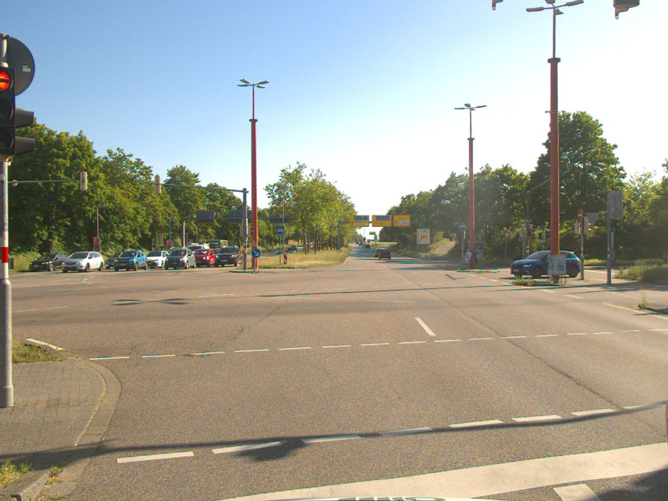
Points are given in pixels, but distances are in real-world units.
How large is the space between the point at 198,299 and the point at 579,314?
1069 cm

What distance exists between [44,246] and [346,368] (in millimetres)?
65464

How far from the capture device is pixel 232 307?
1778 centimetres

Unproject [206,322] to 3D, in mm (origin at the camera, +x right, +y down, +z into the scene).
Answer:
(-2645, 1438, 14134)

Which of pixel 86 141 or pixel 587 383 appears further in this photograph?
pixel 86 141

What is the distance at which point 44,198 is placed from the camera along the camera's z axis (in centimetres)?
6262

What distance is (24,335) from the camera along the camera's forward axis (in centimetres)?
1223

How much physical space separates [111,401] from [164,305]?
11330 mm

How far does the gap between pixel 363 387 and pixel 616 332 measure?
7.16m

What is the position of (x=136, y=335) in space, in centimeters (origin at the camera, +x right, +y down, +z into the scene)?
(-354, 146, 1225)

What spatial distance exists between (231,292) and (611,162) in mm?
51245

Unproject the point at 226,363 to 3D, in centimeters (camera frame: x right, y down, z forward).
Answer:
(-148, 147, 934)

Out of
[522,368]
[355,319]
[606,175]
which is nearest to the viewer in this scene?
[522,368]

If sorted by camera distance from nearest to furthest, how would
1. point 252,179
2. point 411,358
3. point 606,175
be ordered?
point 411,358 → point 252,179 → point 606,175

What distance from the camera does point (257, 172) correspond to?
158 feet

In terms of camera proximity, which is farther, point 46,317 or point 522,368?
point 46,317

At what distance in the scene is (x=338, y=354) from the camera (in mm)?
10323

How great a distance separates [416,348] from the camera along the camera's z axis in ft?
35.1

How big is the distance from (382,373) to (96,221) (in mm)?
70533

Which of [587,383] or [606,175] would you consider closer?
[587,383]

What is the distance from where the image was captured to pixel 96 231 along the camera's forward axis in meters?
74.3

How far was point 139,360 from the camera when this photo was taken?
9612 millimetres

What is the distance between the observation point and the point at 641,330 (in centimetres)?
1318
